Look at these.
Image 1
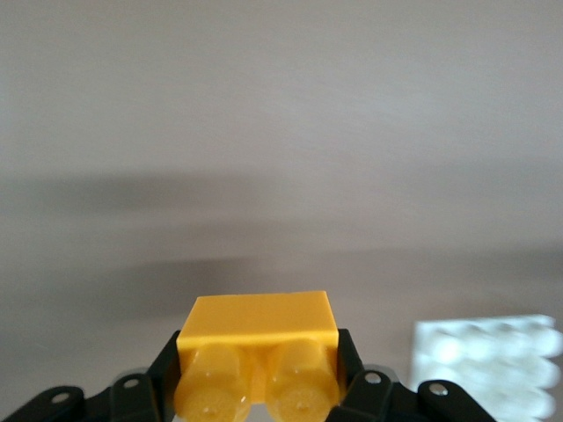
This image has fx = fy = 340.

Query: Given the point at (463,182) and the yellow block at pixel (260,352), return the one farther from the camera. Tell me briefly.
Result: The point at (463,182) is the more distant one.
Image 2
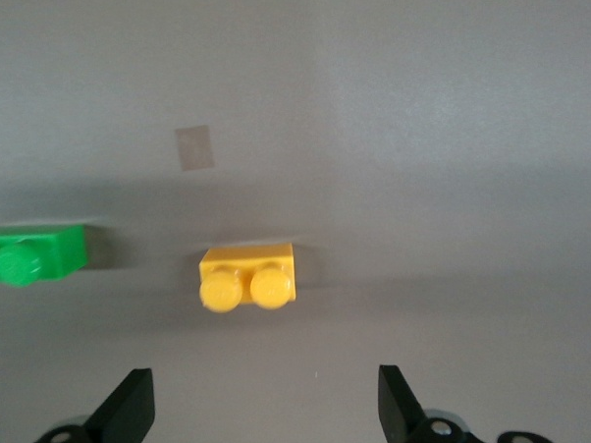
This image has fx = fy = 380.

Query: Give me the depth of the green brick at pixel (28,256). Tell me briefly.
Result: Around 0.225 meters.
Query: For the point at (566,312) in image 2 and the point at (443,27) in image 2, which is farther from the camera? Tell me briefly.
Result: The point at (566,312) in image 2 is farther.
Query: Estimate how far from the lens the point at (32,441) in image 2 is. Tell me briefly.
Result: I'd say 0.302 meters.
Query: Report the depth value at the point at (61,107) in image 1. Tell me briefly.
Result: It's roughly 0.240 meters from the lens.
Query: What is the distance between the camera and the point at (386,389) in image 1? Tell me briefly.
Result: 0.106 meters.
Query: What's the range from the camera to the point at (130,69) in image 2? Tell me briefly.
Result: Depth: 0.259 meters.
